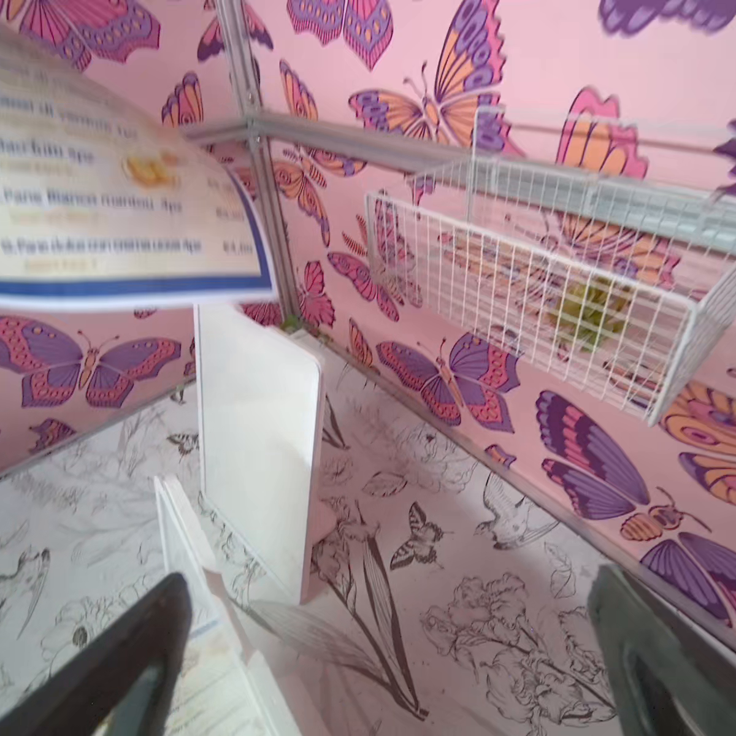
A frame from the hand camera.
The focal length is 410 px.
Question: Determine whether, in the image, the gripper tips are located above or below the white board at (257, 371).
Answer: Below

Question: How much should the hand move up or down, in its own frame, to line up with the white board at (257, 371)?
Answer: Down: 4.6 inches

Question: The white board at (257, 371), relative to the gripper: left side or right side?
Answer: Left

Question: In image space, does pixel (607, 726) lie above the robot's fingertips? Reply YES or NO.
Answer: NO

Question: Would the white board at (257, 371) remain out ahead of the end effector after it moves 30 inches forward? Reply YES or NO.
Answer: NO

